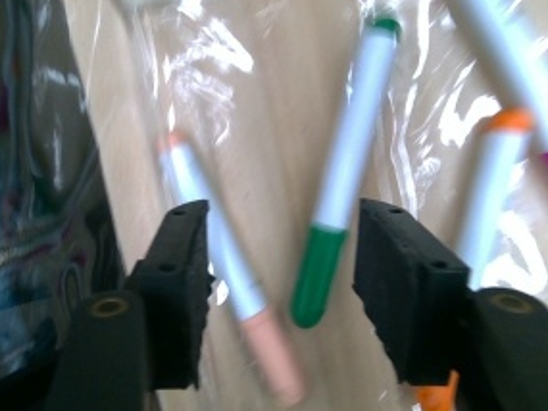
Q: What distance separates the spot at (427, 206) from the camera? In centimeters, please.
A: 19.2 cm
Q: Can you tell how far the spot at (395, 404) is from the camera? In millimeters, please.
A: 202 mm
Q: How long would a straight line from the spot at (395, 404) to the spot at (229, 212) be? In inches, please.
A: 4.7 in
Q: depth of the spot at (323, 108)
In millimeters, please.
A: 189 mm
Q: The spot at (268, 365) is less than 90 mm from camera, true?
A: no
